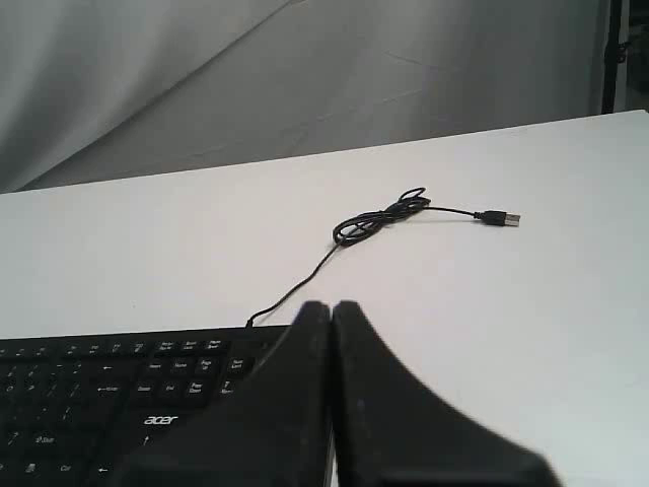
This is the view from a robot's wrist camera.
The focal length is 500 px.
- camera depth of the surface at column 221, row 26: 1.03m
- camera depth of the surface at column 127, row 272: 0.52m
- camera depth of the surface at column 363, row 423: 0.07m
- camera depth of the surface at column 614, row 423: 0.28m
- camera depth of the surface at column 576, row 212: 0.46m
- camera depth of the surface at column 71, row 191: 0.75m
